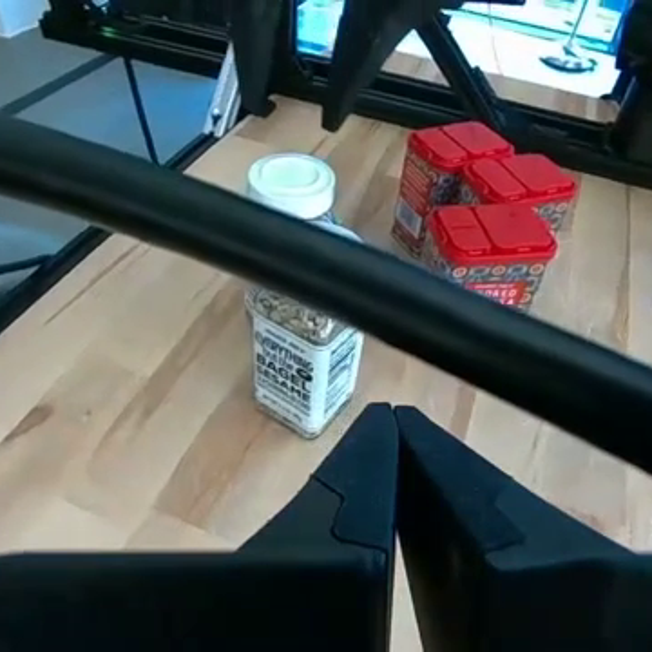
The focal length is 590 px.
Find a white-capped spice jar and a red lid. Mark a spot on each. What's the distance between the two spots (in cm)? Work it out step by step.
White-capped spice jar: at (305, 361), depth ~ 27.2 cm
Red lid: at (482, 234), depth ~ 32.1 cm
Difference across the image ~ 11.6 cm
Depth difference = 32.1 - 27.2 = 4.9 cm
Distance = sqrt(difference across the image**2 + depth difference**2) = sqrt(11.6**2 + 4.9**2) = 12.6 cm
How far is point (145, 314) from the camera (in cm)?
37.4
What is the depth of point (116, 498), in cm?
28.4
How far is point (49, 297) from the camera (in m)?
0.377
